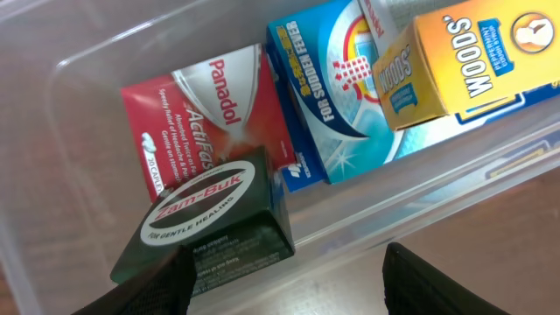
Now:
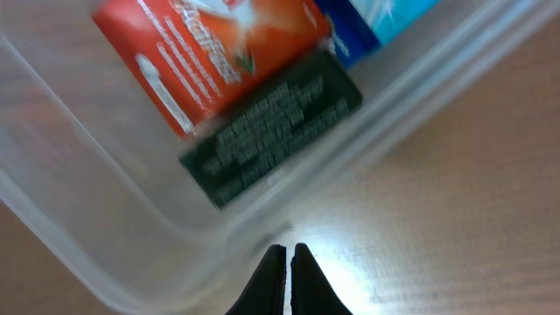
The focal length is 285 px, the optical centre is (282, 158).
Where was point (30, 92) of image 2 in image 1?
[59, 303]
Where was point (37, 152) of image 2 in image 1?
out of view
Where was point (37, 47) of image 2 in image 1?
[71, 262]
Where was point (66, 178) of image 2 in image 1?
out of view
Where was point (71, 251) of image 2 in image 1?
out of view
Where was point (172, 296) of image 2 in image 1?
out of view
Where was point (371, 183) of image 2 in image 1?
out of view
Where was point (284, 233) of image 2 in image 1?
out of view
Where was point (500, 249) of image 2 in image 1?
out of view
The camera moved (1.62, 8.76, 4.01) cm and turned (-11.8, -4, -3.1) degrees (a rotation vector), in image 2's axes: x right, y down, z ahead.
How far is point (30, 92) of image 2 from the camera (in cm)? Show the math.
Match in image 1: (59, 303)
Lens distortion: small
With the camera's turn undone = (59, 303) rotated by (11.8, 4, 3.1) degrees = (99, 220)
Shift in y = 220 − 92 = 128 px
Pixels from centre = 220 − 158 = 62 px
Depth = (focal length × move down − pixels from centre × move ahead) / shift = (285 × 8.76 − 62 × 4.01) / 128 = (2496.6 − 248.62) / 128 = 2247.98 / 128 = 17.6 cm
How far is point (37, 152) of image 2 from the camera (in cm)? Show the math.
Match in image 1: out of view, so can't triangulate
Depth by eye ≈ 17.6 cm
